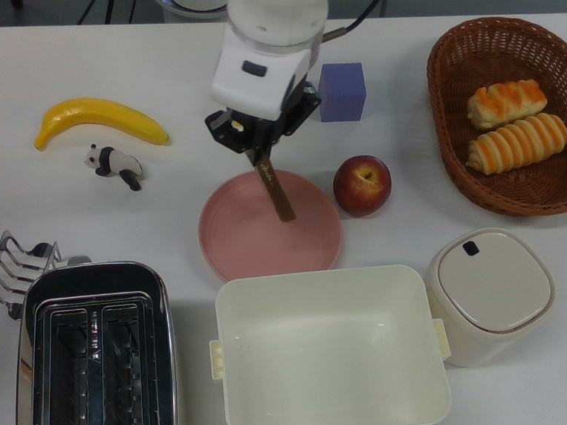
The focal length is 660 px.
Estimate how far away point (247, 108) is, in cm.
57.4
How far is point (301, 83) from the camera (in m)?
0.636
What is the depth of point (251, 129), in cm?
71.9
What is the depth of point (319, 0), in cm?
53.5
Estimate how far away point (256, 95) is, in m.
0.564
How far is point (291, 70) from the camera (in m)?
0.567
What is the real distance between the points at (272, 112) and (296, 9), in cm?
8.6
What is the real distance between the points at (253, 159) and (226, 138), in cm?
7.9
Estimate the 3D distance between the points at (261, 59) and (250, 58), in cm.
1.0
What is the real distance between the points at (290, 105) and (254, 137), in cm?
7.2
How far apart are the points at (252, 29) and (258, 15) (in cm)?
1.6
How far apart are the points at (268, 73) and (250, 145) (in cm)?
17.7
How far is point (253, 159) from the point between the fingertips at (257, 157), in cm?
1.5
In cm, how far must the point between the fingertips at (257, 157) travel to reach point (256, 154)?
2.7
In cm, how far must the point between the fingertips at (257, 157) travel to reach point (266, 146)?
3.3
